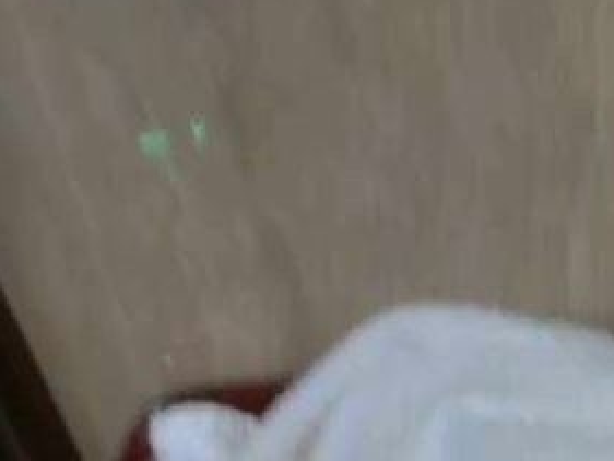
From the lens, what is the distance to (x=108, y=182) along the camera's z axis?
1.188 ft

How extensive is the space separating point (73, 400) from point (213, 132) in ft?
0.554

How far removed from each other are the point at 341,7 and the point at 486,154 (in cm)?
8.6

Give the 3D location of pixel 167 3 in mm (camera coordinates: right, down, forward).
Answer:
(-55, -69, 316)

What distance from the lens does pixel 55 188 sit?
14.43 inches

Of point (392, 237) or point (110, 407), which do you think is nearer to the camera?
point (392, 237)

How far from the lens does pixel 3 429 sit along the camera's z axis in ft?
1.403

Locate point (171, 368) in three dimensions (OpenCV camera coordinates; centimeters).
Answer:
(-7.3, 5.9, 41.9)

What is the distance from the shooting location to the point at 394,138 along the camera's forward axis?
1.100 ft

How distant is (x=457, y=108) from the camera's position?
1.064ft

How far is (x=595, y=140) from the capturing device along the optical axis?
325 millimetres

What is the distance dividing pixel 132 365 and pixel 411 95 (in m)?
0.202

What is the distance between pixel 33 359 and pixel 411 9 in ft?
0.838

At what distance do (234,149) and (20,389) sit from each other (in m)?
0.176

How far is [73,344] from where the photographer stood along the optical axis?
0.416 m

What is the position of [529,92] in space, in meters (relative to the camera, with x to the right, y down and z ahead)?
(0.102, -0.048, 0.317)

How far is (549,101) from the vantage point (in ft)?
1.042

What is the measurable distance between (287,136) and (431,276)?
94 millimetres

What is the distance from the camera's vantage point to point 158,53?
1.075ft
